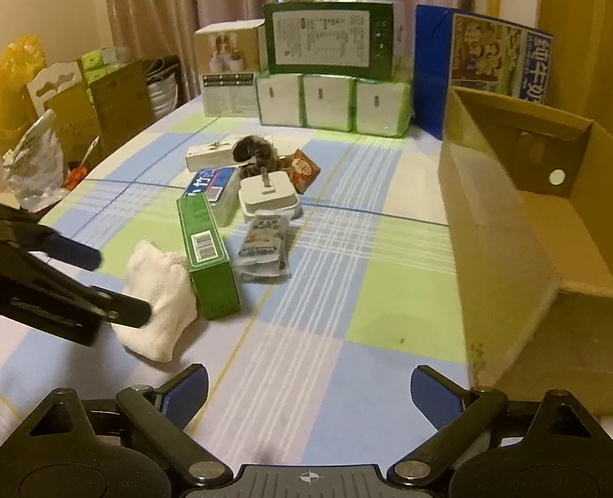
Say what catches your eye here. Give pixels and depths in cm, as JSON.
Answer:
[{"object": "cardboard box", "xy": [558, 252], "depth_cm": 32.9}, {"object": "green box", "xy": [331, 39], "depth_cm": 47.0}]

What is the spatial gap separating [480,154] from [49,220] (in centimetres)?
55.6

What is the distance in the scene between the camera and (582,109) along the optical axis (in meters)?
0.557

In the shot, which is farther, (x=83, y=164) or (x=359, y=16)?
(x=83, y=164)

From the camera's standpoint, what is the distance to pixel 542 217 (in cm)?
37.6

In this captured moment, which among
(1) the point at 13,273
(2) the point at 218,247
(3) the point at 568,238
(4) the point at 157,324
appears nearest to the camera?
(1) the point at 13,273

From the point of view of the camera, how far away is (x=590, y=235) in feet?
1.138

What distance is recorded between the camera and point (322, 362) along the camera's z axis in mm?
246

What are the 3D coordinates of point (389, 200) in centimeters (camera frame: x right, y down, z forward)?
(9.8, -5.9, 40.6)

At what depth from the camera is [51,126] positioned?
948mm

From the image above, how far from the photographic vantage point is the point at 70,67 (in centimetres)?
120.3

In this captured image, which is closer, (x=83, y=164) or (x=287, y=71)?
(x=287, y=71)

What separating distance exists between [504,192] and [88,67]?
166.8 centimetres

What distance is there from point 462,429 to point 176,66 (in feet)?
6.050

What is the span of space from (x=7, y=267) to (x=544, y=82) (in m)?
0.805

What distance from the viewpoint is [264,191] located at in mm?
377

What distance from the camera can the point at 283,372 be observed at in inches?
9.49

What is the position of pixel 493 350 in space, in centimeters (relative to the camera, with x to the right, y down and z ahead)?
(11.6, 6.0, 18.8)
